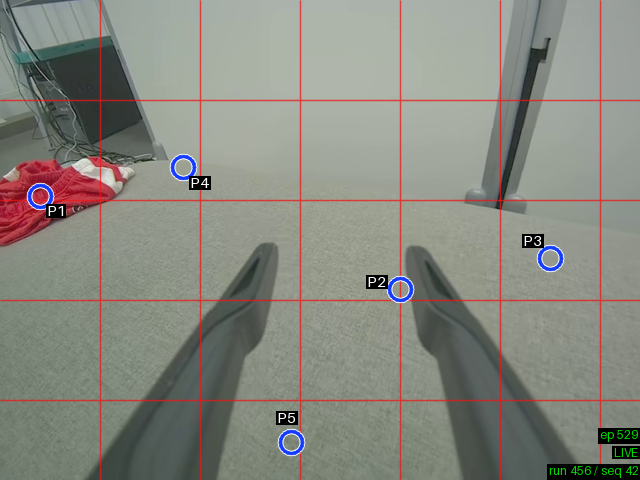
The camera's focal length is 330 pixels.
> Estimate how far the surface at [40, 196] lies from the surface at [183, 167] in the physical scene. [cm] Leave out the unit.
19.6
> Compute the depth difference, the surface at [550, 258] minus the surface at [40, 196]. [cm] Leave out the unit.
-16.8
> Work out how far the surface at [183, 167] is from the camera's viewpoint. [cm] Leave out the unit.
56.8
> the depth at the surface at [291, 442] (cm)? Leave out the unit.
17.5
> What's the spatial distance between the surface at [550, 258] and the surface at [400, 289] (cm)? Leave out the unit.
14.1
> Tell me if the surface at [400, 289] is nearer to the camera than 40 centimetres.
yes
